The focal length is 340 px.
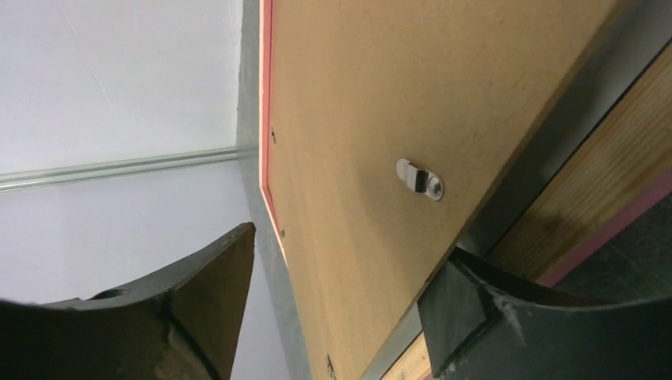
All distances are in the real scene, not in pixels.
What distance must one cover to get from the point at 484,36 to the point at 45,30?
626mm

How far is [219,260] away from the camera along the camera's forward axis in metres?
0.10

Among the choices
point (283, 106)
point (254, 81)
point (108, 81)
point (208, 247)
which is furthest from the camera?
point (108, 81)

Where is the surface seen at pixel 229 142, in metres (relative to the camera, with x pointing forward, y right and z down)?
(0.887, -0.271, -0.125)

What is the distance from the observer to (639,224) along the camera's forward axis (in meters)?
0.09

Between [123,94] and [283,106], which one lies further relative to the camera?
[123,94]

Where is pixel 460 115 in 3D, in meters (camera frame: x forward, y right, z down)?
(0.091, 0.034, -0.020)

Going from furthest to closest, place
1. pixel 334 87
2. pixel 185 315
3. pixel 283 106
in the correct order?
1. pixel 283 106
2. pixel 334 87
3. pixel 185 315

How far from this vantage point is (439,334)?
0.345ft

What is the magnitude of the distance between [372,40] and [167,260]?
80.1 centimetres

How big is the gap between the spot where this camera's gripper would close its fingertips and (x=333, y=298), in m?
0.09

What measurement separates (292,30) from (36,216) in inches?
31.80

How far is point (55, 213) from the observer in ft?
2.50

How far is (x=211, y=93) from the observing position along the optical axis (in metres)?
0.69

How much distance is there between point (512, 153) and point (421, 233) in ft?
0.15

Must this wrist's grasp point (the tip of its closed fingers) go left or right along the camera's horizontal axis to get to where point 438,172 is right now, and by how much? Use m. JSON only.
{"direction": "right", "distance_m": 0.033}

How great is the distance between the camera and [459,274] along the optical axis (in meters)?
0.09

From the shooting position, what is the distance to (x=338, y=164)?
192 mm

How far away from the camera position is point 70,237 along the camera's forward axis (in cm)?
75.3

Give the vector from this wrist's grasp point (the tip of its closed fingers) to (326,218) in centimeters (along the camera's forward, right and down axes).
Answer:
(7.4, -0.3, 0.1)

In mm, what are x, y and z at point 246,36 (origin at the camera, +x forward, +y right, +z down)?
(507, -131, -230)

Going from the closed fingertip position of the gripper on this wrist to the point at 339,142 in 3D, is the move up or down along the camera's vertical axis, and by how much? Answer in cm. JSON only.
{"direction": "up", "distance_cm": 4.3}

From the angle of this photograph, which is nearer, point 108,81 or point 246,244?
point 246,244

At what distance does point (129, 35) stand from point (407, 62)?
567 millimetres

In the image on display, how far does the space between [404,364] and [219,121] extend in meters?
0.72

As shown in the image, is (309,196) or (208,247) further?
(309,196)

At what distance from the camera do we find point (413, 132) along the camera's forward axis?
114 mm
